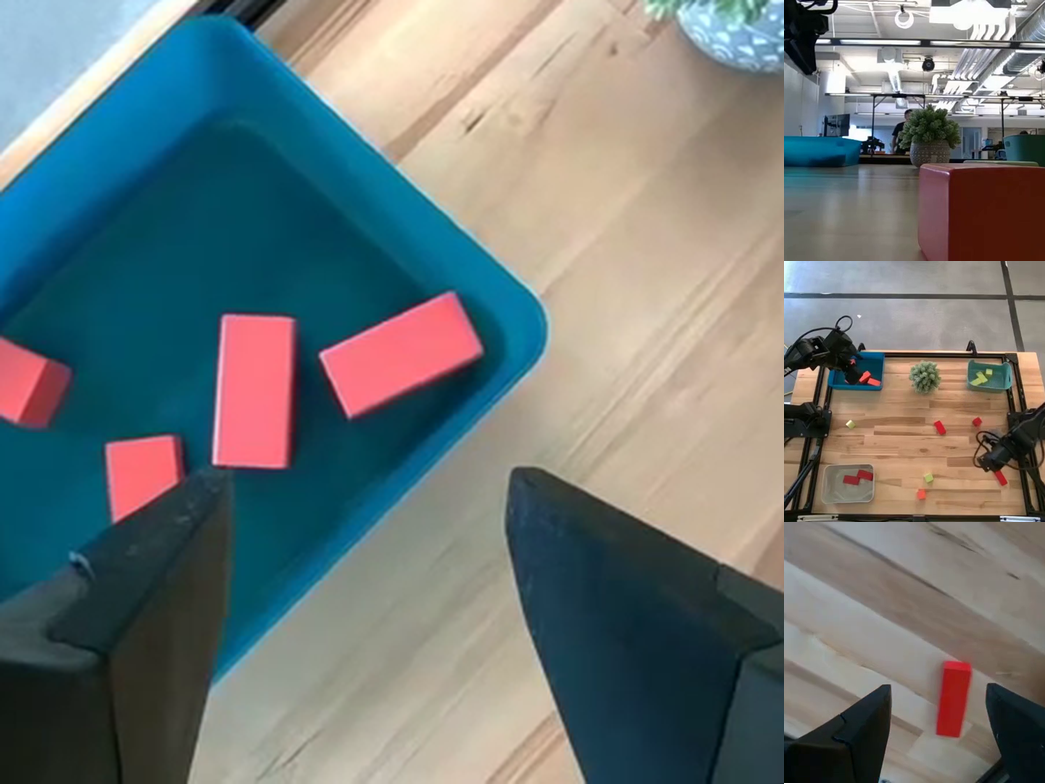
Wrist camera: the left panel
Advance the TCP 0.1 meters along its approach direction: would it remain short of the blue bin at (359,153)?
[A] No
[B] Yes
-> [B]
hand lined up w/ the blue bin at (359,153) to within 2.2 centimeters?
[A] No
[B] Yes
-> [A]
